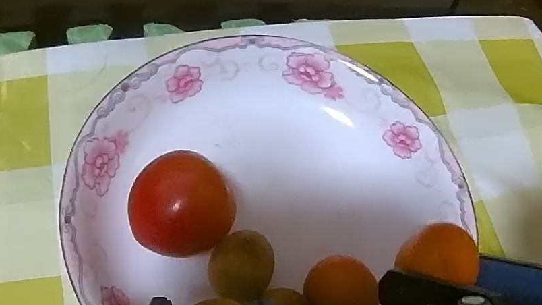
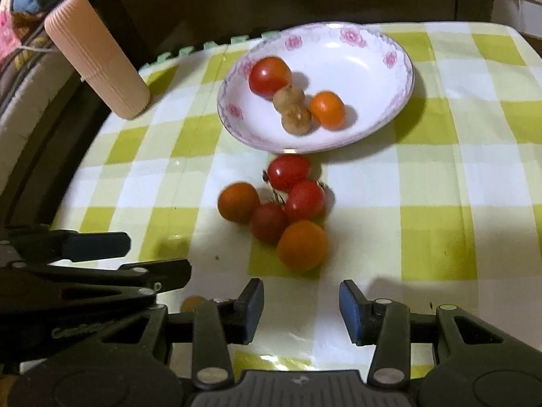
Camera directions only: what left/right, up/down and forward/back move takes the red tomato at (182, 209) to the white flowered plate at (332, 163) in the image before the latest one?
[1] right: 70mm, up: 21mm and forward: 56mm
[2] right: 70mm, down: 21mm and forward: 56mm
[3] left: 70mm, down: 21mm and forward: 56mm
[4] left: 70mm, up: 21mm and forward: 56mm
1
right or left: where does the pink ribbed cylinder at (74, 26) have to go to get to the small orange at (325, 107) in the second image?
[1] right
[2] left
1
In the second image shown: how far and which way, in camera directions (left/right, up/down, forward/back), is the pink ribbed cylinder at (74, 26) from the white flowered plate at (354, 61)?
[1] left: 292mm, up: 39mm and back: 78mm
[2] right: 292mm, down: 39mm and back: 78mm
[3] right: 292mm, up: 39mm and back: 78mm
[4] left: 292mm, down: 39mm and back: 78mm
1
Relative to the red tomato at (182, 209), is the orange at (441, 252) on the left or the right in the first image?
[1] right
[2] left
1
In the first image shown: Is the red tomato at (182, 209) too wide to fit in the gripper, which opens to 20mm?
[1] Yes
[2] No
1
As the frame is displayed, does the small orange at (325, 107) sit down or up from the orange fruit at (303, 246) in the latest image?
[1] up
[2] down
1
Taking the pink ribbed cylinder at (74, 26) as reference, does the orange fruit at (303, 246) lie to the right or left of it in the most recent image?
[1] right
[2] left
1
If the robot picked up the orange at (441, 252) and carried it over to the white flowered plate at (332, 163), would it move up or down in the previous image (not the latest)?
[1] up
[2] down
1
